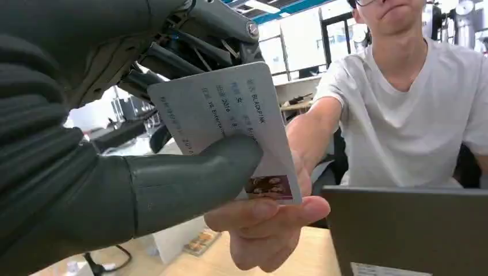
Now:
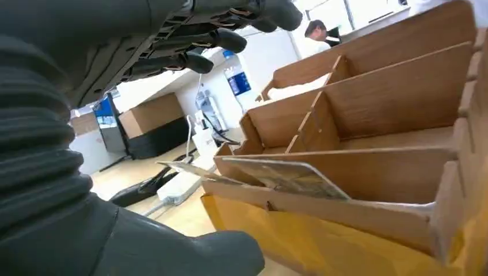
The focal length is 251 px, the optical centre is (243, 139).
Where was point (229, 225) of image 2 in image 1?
out of view
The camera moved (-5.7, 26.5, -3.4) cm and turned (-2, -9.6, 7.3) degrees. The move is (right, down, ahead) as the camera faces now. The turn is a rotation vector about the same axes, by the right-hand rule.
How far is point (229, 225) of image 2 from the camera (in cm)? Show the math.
Match in image 1: out of view, so can't triangulate
Depth by eye ≈ 24.2 cm
